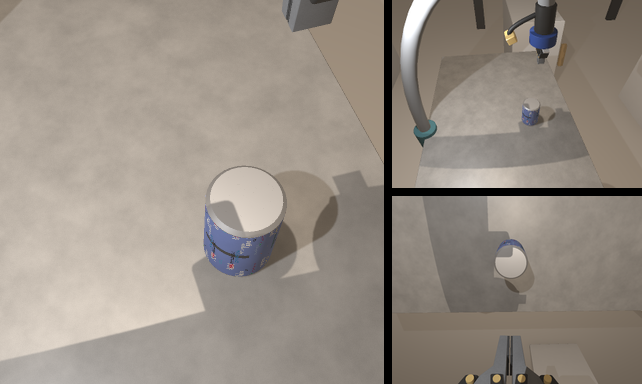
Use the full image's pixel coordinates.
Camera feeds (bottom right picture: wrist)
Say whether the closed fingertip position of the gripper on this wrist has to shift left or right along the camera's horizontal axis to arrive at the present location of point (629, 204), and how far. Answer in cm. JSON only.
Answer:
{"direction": "right", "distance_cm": 29.1}

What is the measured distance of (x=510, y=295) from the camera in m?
0.460

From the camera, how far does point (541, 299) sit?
47.3 centimetres

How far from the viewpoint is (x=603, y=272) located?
440 mm

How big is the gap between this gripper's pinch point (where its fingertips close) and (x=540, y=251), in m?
0.330

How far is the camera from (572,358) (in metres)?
1.483

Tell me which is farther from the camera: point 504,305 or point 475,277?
point 504,305

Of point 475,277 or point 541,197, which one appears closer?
point 541,197

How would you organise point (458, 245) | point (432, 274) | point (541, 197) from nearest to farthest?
point (541, 197), point (458, 245), point (432, 274)

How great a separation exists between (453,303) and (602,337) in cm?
176.1

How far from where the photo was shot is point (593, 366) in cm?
187.1

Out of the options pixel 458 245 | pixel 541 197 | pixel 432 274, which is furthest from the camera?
pixel 432 274

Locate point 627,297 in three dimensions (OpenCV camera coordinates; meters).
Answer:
(0.376, 0.026, 0.483)

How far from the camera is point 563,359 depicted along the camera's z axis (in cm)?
147.3

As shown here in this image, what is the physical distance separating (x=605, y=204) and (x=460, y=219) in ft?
1.206

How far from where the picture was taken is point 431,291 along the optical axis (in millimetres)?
443

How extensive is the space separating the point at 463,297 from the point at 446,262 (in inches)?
4.59

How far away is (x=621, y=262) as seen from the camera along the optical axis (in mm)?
427

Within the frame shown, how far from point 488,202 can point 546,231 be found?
163 mm

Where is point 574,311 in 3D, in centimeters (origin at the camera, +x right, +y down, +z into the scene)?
(59.6, 22.4, 147.1)

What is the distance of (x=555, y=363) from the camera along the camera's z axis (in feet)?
4.695

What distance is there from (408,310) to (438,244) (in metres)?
0.254

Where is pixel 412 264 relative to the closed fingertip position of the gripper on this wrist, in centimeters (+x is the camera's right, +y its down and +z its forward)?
(-29.0, -11.9, 28.3)

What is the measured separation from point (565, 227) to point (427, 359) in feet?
6.670

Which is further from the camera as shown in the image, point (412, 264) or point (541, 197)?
point (412, 264)

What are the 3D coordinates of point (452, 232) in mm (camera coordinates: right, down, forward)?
(-167, -150, 372)
